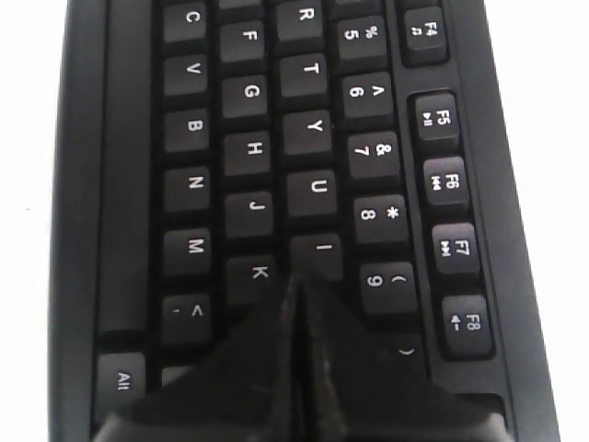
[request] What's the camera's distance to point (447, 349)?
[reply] Around 12.0 centimetres.
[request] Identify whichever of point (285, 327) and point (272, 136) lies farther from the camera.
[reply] Point (272, 136).
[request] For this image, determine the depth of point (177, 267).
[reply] Around 13.3 centimetres.
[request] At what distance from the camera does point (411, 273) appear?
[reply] Around 12.4 centimetres.
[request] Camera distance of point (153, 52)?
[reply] Around 15.1 centimetres.
